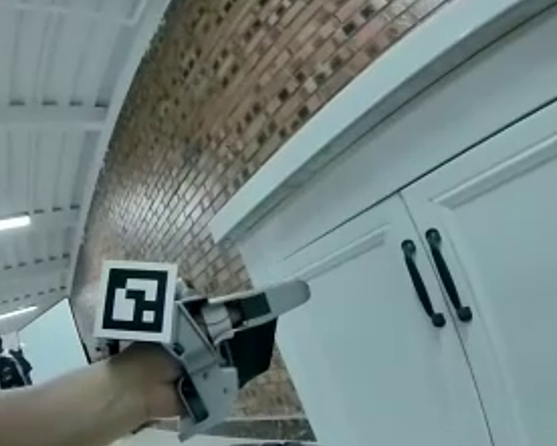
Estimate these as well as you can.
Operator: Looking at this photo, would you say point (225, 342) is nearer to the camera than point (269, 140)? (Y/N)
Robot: Y.
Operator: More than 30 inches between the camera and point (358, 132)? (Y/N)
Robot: N.
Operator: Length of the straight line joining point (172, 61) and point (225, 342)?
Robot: 73.3 inches.
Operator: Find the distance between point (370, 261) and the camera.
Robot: 16.8 inches.
